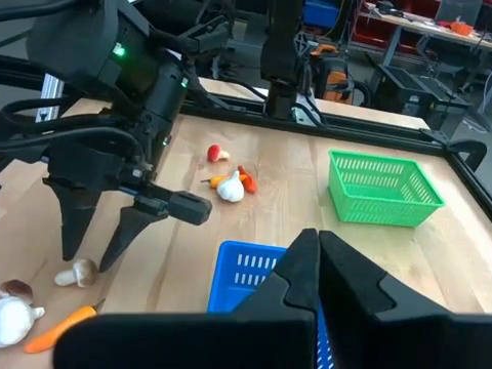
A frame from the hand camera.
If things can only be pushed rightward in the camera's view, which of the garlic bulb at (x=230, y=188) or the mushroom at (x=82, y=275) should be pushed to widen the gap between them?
the garlic bulb
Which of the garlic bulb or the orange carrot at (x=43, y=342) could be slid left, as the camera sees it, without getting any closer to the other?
the orange carrot
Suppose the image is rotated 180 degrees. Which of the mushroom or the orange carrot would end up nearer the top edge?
the orange carrot
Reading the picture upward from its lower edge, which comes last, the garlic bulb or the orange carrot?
the garlic bulb
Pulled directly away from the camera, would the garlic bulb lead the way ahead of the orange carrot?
yes
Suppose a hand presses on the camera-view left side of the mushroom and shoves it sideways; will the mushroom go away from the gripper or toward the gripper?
toward the gripper
